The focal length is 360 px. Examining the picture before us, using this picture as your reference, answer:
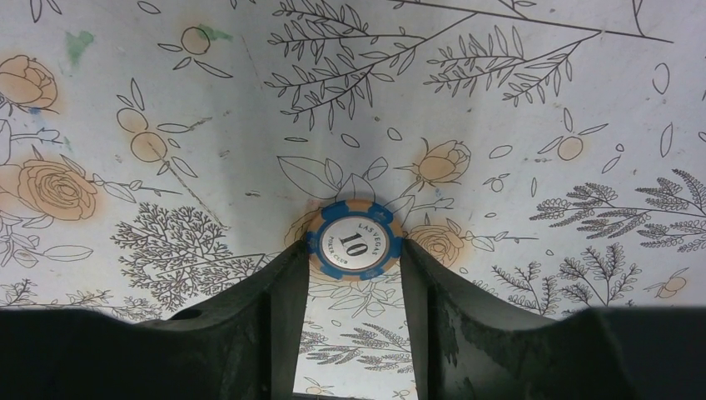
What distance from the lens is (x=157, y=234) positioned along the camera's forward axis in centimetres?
14.6

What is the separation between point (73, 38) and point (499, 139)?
14.1 cm

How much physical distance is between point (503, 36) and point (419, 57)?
0.086 ft

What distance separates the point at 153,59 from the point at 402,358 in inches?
6.84

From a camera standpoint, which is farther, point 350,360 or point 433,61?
point 350,360

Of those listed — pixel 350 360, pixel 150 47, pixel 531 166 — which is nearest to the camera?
pixel 150 47

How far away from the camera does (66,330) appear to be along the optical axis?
32 millimetres

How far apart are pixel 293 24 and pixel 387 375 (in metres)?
0.178

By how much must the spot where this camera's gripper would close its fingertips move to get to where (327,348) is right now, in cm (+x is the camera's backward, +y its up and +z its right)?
(-3.6, -5.6, -1.4)

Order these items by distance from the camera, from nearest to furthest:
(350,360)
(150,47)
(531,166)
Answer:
1. (150,47)
2. (531,166)
3. (350,360)

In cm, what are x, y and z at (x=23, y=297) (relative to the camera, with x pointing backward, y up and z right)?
(-16.2, -4.2, -15.1)

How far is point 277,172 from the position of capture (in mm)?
133

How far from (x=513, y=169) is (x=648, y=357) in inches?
4.43

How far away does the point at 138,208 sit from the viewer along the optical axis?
5.48 inches

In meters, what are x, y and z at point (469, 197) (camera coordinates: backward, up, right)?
(-0.140, 0.002, 0.044)

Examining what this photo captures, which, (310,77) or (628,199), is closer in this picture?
(310,77)

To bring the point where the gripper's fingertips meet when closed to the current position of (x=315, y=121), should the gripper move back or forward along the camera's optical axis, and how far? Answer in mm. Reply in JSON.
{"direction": "back", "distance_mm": 26}

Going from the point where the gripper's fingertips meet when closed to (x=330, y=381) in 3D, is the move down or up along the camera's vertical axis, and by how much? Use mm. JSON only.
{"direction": "down", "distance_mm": 80}

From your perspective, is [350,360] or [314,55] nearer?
[314,55]

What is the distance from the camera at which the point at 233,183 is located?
0.442 feet

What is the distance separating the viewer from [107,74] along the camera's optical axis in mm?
113

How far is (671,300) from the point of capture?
0.173 meters

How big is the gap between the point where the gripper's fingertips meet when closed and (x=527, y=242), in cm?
7.3

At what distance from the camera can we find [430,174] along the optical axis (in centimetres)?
13.5

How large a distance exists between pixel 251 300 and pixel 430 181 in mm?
80

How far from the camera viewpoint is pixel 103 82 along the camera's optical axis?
0.114 meters

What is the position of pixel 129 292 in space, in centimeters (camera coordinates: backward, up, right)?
(-16.2, -4.0, -10.3)
